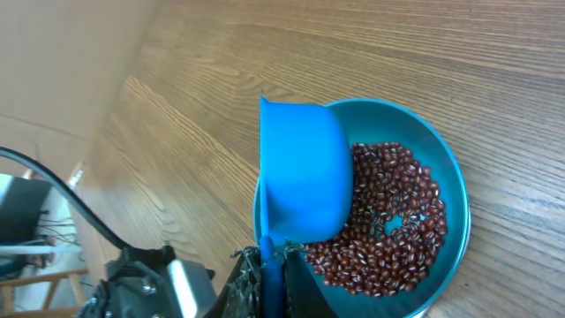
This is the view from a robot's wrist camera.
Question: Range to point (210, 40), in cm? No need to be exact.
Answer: 59 cm.

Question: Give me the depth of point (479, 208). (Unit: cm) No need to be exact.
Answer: 24 cm.

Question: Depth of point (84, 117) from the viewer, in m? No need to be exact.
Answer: 0.82 m.

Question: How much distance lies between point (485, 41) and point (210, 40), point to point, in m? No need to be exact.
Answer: 0.48 m.

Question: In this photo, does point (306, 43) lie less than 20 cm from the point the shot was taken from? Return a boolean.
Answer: False

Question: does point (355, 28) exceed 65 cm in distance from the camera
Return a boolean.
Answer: False

